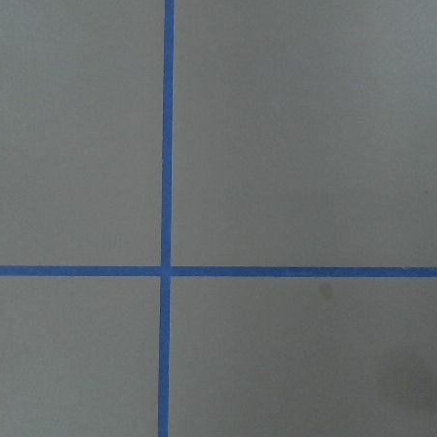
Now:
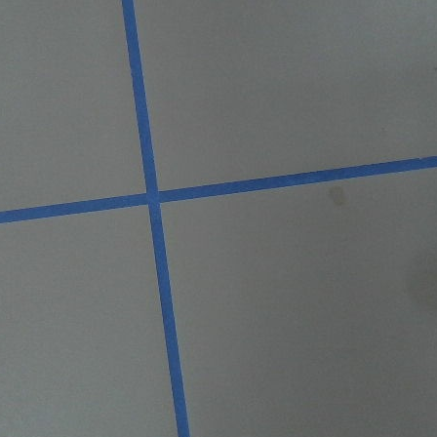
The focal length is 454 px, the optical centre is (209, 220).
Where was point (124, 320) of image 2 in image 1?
[125, 375]
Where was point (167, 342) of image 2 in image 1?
[160, 401]
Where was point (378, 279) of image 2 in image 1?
[354, 370]
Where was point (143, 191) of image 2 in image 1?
[158, 264]
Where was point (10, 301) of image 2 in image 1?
[29, 345]
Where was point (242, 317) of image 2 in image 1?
[229, 387]
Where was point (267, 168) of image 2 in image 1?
[268, 258]
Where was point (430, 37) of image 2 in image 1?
[423, 164]
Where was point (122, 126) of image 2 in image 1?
[148, 206]
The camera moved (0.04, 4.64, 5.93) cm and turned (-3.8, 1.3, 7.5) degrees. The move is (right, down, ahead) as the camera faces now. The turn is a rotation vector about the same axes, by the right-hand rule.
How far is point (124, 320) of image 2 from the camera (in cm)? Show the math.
In image 1: (125, 375)
Lens distortion: small
With the camera's turn undone = (125, 375) rotated by (3.8, -1.3, -7.5) degrees = (135, 353)
Shift in y = 353 - 320 = 33 px
Pixels from centre = 353 - 220 = 133 px
Depth = (focal length · move down - pixels from centre · move ahead) / shift = (454 · 4.64 - 133 · 5.93) / 33 = (2106.56 - 788.69) / 33 = 1317.87 / 33 = 39.9 cm
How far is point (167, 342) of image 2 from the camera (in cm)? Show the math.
In image 1: (160, 401)
Lens distortion: small
With the camera's turn undone = (160, 401) rotated by (3.8, -1.3, -7.5) degrees = (172, 373)
Shift in y = 373 - 342 = 31 px
Pixels from centre = 373 - 220 = 153 px
Depth = (focal length · move down - pixels from centre · move ahead) / shift = (454 · 4.64 - 153 · 5.93) / 31 = (2106.56 - 907.29) / 31 = 1199.27 / 31 = 38.7 cm
